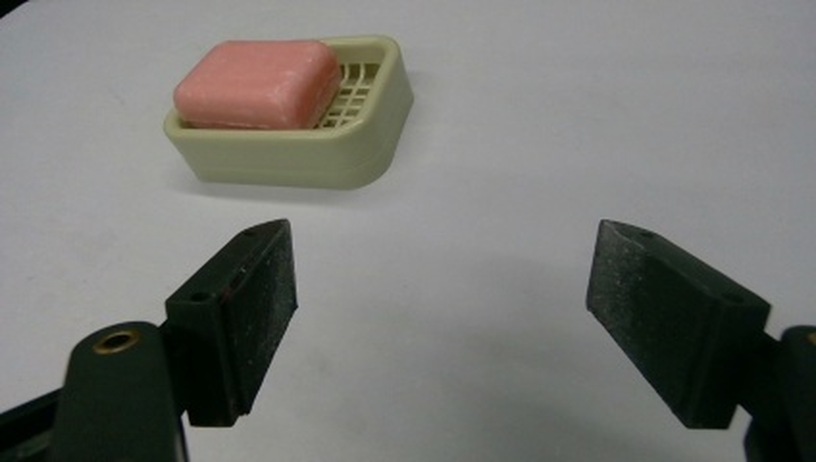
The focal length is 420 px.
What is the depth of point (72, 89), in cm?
34.7
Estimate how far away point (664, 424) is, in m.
0.127
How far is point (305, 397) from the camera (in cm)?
15.4
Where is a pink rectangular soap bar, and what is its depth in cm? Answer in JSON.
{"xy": [258, 83], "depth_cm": 20.2}
